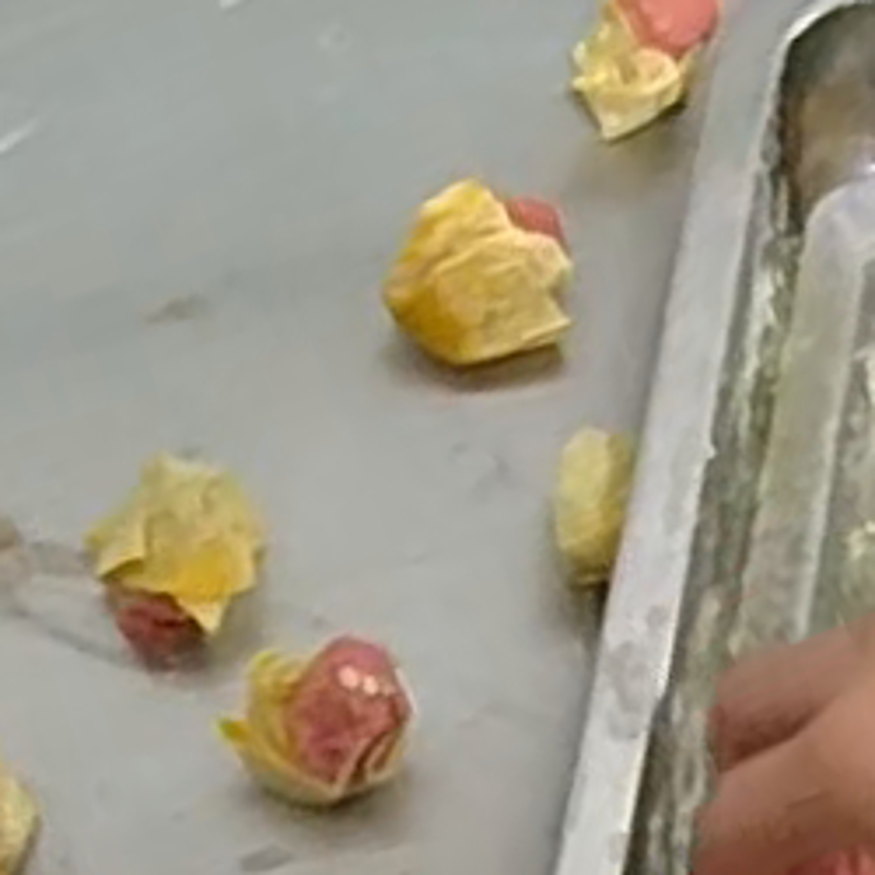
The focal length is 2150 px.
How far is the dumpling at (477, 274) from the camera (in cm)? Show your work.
Opposite edges: (470, 178), (470, 371)
True size ≈ 4.6 cm
Apparent size = 371 - 178 = 193 px
Depth = focal length × true size / apparent size = 2150 × 4.6 / 193 = 51.2 cm
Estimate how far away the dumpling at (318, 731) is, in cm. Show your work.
Opposite edges: (221, 724), (412, 723)
True size ≈ 4.2 cm
Apparent size = √((412 - 221)² + (724 - 723)²) = 191 px
Depth = focal length × true size / apparent size = 2150 × 4.2 / 191 = 47.3 cm
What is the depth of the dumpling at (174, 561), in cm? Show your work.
Opposite edges: (241, 485), (117, 631)
True size ≈ 4.3 cm
Apparent size = √((241 - 117)² + (631 - 485)²) = 192 px
Depth = focal length × true size / apparent size = 2150 × 4.3 / 192 = 48.2 cm
